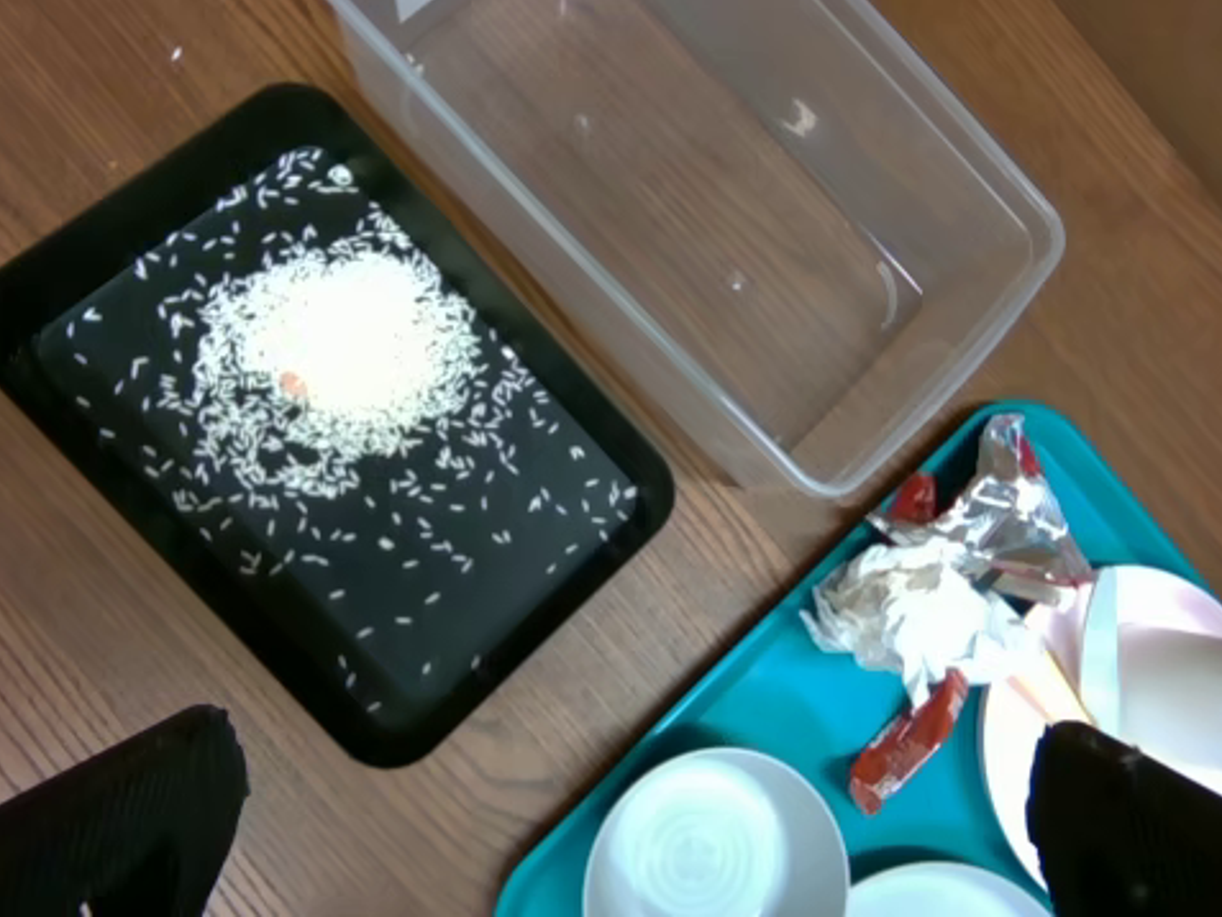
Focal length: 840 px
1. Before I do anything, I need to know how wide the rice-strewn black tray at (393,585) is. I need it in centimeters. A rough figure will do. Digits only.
27
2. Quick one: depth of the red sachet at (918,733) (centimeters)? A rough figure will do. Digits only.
42
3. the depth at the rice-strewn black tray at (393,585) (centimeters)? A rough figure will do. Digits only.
39
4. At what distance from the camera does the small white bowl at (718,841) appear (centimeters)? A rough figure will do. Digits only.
40
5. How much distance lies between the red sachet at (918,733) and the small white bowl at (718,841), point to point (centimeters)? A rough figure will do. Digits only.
11
